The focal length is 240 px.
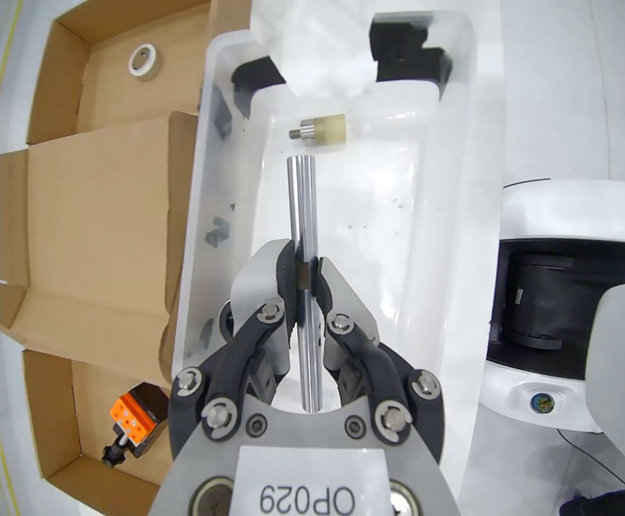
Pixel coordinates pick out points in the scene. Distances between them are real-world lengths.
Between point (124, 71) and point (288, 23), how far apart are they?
0.883ft

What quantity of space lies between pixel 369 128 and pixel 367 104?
27mm

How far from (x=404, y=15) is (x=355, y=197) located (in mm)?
144

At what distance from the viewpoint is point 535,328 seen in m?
0.518

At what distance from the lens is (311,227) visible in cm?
12.9

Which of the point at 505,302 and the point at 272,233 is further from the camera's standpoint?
the point at 505,302

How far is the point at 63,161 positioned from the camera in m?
0.278

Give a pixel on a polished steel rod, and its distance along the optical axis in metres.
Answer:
(302, 205), 0.125 metres

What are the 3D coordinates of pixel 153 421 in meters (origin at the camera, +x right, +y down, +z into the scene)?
(-0.186, 0.198, 0.277)

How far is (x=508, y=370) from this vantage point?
0.489m

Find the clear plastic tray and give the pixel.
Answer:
(439, 205)

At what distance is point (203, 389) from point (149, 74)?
431mm

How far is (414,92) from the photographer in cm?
21.4

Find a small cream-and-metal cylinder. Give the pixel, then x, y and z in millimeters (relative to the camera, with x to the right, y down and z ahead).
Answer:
(322, 130), at (20, -136, 238)

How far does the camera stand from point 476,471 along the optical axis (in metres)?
0.813

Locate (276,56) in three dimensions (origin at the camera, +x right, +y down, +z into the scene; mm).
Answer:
(-32, -249, 273)

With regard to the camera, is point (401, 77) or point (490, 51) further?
point (401, 77)

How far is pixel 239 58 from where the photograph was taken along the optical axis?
194 millimetres

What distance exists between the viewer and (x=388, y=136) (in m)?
0.242

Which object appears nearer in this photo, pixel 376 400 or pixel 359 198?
pixel 376 400
